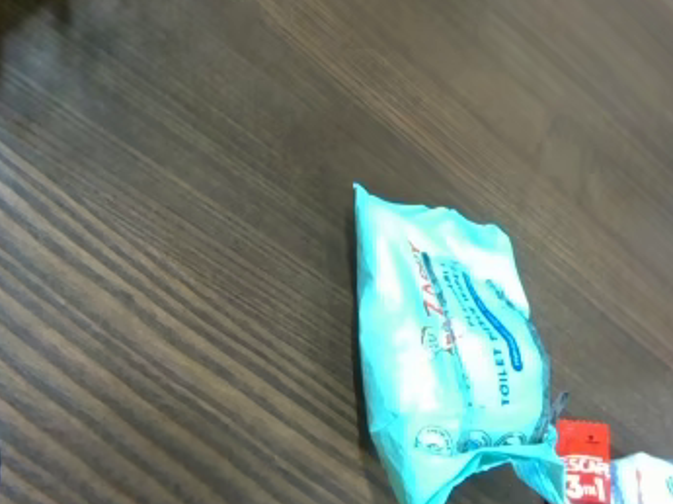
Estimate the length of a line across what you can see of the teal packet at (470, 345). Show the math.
True size ≈ 6.4 cm
Endpoints: (361, 362), (537, 336)
Size in pixels = √((537 − 361)² + (362 − 336)²) = 178 px
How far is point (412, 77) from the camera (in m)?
0.320
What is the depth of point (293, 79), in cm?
27.4
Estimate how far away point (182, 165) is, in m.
0.227
